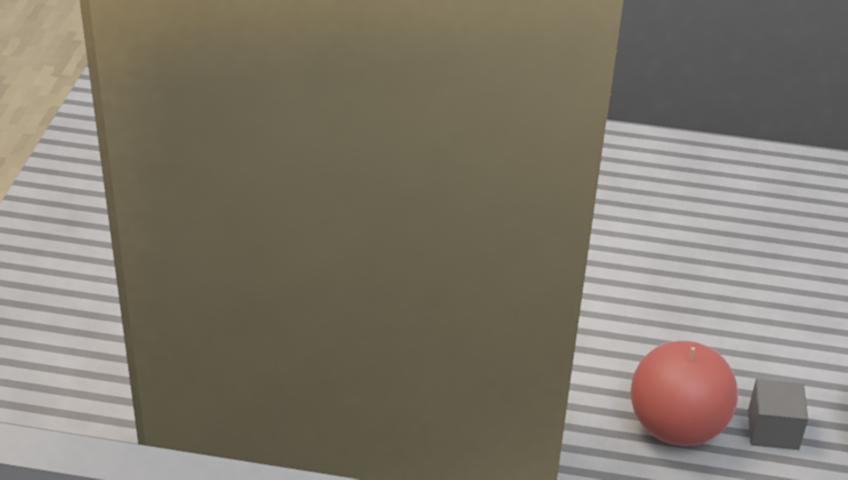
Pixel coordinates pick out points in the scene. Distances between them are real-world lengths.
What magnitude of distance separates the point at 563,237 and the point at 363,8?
0.177 metres

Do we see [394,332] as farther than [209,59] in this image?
Yes

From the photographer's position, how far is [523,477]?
905 mm

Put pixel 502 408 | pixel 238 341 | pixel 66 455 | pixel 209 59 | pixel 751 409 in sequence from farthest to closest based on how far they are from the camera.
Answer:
pixel 751 409
pixel 502 408
pixel 238 341
pixel 209 59
pixel 66 455

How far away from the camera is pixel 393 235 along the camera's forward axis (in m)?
0.770

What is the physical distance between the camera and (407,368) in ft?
2.734

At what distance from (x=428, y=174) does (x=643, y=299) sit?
23.65 inches

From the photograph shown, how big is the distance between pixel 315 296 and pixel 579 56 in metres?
0.191

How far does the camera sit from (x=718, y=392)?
1139 mm

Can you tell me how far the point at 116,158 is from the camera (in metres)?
0.718

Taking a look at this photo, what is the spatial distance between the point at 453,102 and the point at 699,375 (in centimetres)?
49.1

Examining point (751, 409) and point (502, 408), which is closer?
point (502, 408)

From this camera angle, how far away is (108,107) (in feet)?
2.294

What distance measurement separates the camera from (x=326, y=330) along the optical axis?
80.7 centimetres

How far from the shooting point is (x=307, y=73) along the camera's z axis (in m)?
0.700

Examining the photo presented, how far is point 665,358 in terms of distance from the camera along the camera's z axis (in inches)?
45.37

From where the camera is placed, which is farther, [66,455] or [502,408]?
[502,408]

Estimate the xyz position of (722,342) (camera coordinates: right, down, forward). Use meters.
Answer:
(0.252, 0.086, 1.273)

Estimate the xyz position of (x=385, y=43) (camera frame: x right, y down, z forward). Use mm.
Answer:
(-18, -90, 694)

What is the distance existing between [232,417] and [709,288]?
60.3cm

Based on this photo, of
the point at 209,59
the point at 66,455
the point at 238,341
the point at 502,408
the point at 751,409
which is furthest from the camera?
the point at 751,409

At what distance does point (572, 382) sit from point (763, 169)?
1.175ft

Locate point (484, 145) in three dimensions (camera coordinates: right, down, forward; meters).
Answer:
(0.030, -0.046, 0.739)
